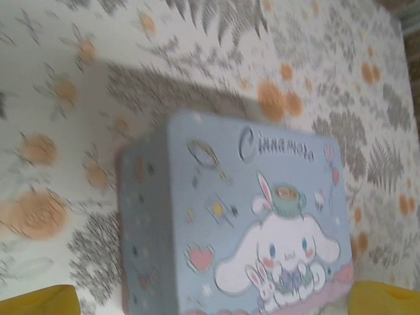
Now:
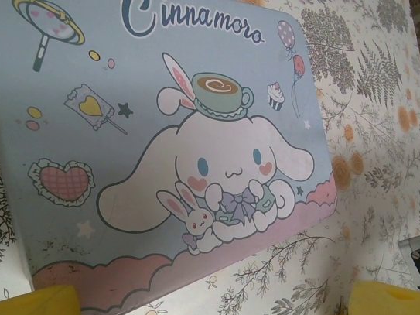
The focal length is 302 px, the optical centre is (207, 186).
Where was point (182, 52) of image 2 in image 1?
[267, 170]
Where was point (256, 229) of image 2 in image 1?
[299, 298]
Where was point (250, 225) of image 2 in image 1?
[296, 295]
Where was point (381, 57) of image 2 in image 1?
[388, 151]
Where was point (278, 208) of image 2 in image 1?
[314, 283]
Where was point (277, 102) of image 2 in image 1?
[319, 203]
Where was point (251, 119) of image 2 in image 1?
[303, 216]
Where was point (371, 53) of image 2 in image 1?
[380, 147]
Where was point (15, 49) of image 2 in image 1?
[186, 173]
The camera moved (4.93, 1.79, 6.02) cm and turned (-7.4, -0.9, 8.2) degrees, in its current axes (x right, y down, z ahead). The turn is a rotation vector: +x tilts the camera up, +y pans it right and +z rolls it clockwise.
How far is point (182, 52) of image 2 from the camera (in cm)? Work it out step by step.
In image 1: (267, 170)
Lens distortion: small
With the camera's turn undone = (267, 170) rotated by (7.4, 0.9, -8.2) degrees = (267, 121)
Disparity in x = 267 − 182 = 85 px
Pixels from centre = 267 − 207 = 60 px
Depth = (focal length × move right − pixels from centre × move ahead) / disparity = (302 × 4.93 − 60 × 6.02) / 85 = (1488.86 − 361.2) / 85 = 1127.66 / 85 = 13.3 cm
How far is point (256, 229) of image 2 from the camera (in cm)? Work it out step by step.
In image 1: (299, 298)
Lens distortion: small
With the camera's turn undone = (299, 298) rotated by (7.4, 0.9, -8.2) degrees = (313, 242)
Disparity in x = 313 − 256 = 57 px
Pixels from centre = 313 − 207 = 106 px
Depth = (focal length × move right − pixels from centre × move ahead) / disparity = (302 × 4.93 − 106 × 6.02) / 57 = (1488.86 − 638.12) / 57 = 850.74 / 57 = 14.9 cm
